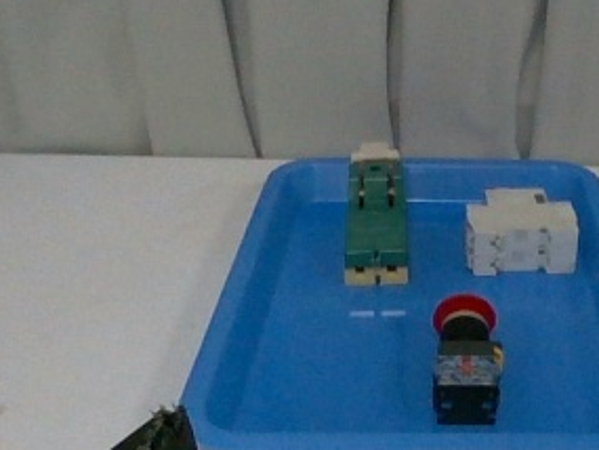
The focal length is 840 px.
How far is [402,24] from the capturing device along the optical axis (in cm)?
67.6

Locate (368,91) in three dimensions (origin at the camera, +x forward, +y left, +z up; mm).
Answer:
(714, -60, 113)

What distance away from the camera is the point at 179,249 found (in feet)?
2.17

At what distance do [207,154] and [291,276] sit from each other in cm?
21.5

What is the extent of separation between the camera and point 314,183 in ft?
2.29

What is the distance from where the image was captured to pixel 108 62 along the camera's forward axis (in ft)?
2.45

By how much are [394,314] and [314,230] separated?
0.13 meters

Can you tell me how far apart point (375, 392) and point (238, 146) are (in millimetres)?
338

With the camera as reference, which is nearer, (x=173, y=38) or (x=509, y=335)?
(x=509, y=335)

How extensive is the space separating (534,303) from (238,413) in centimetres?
21.3

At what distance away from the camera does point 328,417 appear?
1.586 feet

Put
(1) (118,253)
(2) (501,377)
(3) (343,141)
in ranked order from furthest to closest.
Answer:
1. (3) (343,141)
2. (1) (118,253)
3. (2) (501,377)

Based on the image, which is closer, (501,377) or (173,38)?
(501,377)

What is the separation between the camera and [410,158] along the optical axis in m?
0.70

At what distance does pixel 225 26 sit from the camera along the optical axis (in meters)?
0.71

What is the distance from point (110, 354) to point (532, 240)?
0.959 ft

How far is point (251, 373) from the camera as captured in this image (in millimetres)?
522

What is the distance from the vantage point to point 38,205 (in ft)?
2.46

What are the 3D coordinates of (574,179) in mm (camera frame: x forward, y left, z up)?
(656, -222, 37)

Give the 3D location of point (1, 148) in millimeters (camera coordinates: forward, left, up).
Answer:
(818, 266, 69)

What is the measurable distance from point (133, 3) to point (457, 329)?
0.39 m

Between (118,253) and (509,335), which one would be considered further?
(118,253)

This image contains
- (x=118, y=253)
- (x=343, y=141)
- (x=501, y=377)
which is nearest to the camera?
(x=501, y=377)
